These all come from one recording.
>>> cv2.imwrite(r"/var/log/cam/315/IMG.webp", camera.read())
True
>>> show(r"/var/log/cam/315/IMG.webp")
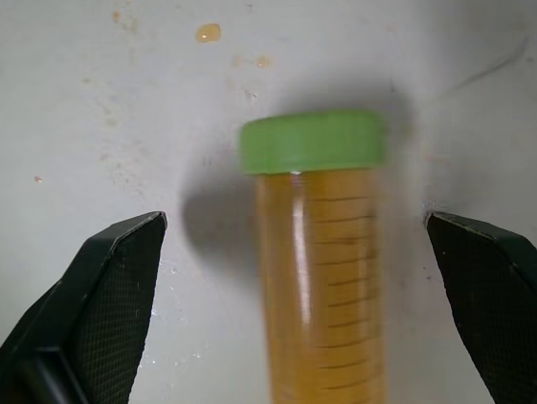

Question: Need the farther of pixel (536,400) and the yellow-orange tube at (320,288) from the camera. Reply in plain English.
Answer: The yellow-orange tube at (320,288) is the more distant one.

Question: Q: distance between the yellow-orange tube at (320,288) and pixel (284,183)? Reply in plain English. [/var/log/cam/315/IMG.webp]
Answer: Roughly 2.4 centimetres in a straight line.

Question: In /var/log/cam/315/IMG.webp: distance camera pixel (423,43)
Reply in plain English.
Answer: Looks like 9.9 centimetres.

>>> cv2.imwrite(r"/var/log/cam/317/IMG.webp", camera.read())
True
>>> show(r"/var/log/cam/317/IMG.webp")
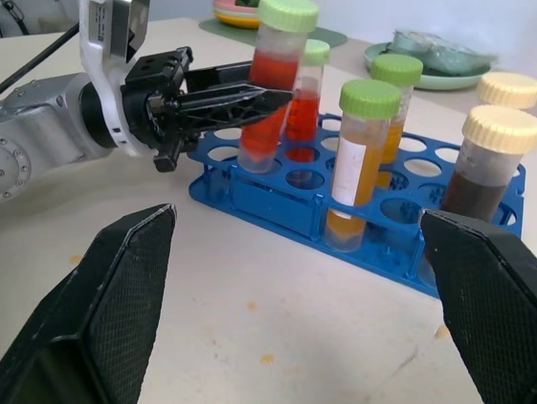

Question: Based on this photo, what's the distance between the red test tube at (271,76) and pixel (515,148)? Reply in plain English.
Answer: About 13.1 centimetres apart.

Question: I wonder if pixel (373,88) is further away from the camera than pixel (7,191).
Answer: No

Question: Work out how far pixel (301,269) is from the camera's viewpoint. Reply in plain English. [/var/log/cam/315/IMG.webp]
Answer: Approximately 8.3 centimetres.

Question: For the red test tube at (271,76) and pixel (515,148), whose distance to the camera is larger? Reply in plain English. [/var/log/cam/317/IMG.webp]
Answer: It would be the red test tube at (271,76).

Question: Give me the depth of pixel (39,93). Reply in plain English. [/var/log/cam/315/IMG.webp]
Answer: Approximately 10.9 centimetres.

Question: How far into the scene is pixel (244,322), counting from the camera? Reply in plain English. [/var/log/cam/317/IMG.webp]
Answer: The camera is 22.8 centimetres from pixel (244,322).

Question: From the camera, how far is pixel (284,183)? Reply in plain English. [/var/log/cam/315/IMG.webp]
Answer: I'd estimate 8.2 centimetres.

